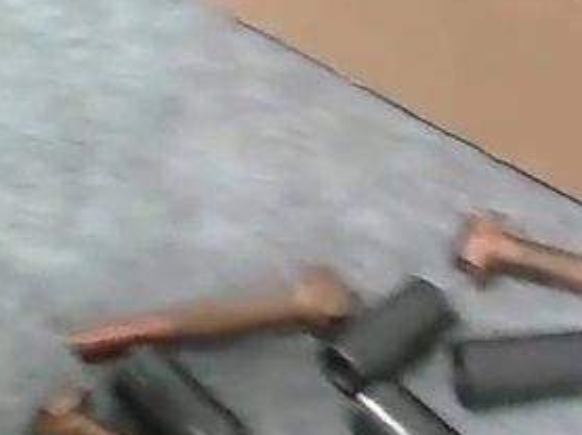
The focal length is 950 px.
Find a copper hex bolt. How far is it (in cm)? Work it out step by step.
Location: (316, 301)
Opposite edges: (85, 360), (349, 289)
Apparent size = √((349 − 85)² + (360 − 289)²) = 273 px
Actual size ≈ 7.3 cm
Depth = focal length × actual size / apparent size = 950 × 7.3 / 273 = 25.4 cm
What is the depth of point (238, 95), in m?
0.303
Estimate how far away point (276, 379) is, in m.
0.254
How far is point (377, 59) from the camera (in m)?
0.287
